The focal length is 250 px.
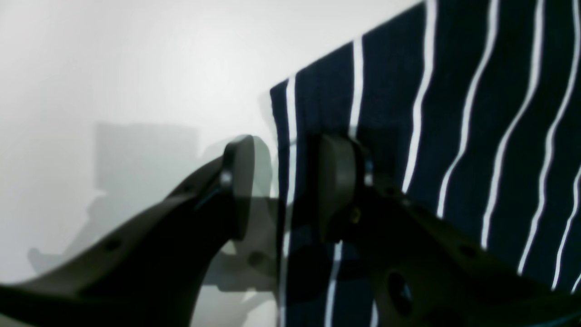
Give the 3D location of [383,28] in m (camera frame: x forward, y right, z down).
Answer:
(0.124, 0.044, -0.069)

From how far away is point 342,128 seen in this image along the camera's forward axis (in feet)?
0.407

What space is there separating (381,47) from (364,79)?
17mm

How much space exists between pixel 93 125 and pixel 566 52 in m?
0.258

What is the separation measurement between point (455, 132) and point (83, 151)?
0.676 ft

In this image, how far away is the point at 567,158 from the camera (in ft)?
0.499

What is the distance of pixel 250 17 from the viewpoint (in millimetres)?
119

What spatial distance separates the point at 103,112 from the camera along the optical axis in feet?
0.407

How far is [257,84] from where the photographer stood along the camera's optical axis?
0.416ft

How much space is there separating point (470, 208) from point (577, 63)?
99 mm

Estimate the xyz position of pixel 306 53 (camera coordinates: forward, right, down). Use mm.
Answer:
(124, 6, -57)

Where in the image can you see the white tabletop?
(113, 67)

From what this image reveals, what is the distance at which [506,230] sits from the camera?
169 mm

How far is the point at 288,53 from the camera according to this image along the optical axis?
0.124m

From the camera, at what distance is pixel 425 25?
124mm
